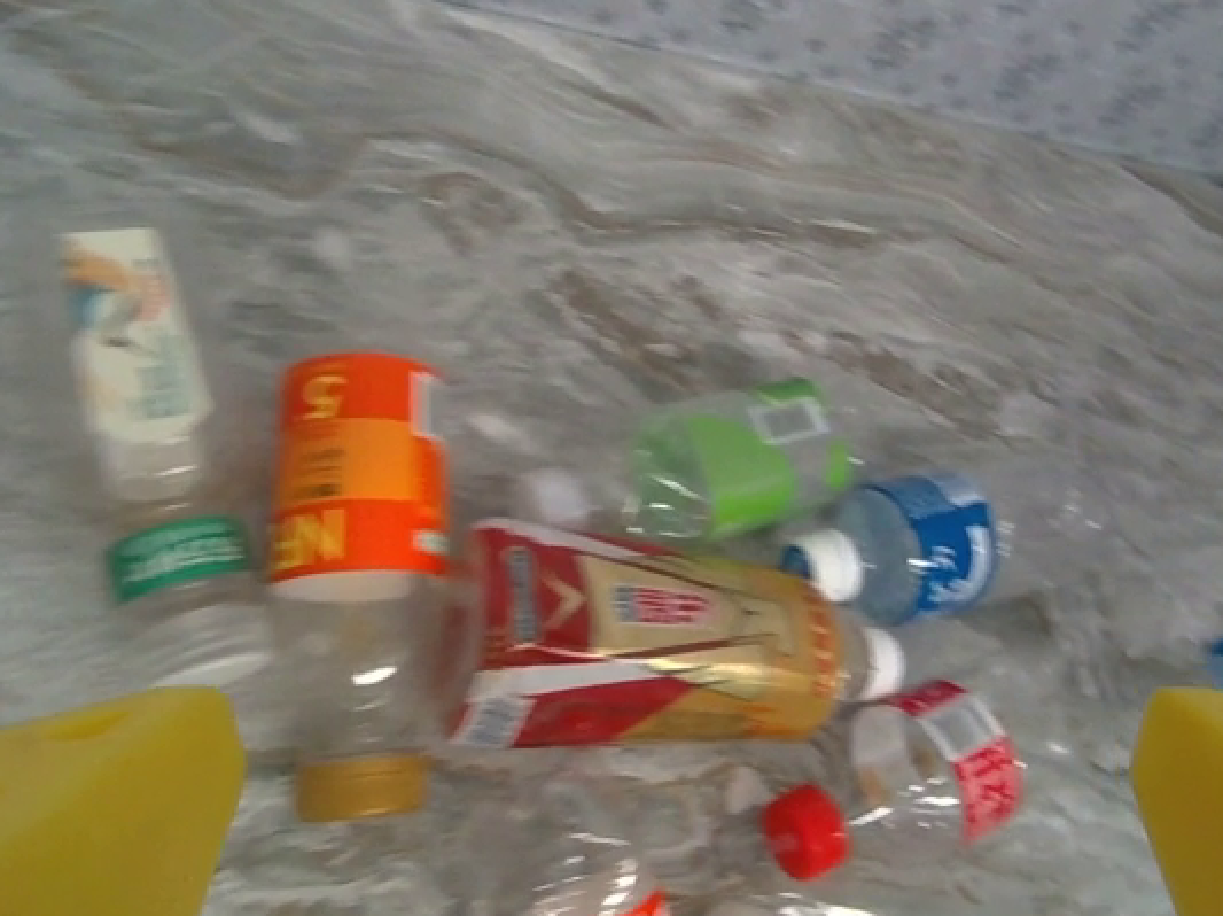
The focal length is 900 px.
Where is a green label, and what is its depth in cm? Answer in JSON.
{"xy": [184, 549], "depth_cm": 27.4}
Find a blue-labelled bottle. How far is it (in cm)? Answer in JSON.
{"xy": [932, 542], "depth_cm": 37.8}
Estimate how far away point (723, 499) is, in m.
0.35
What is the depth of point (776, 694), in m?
0.32
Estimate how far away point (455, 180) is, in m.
0.44
